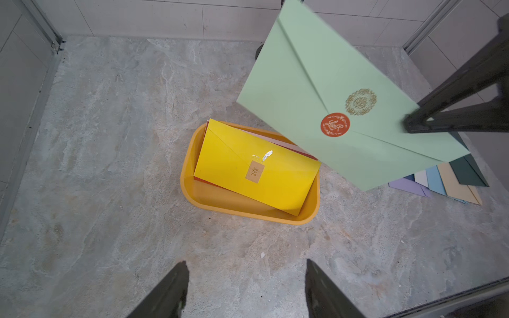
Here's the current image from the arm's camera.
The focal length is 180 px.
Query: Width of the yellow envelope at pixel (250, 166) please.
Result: ~0.105m
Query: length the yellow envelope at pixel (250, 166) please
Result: ~0.213m
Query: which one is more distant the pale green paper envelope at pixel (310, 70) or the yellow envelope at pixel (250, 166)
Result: the yellow envelope
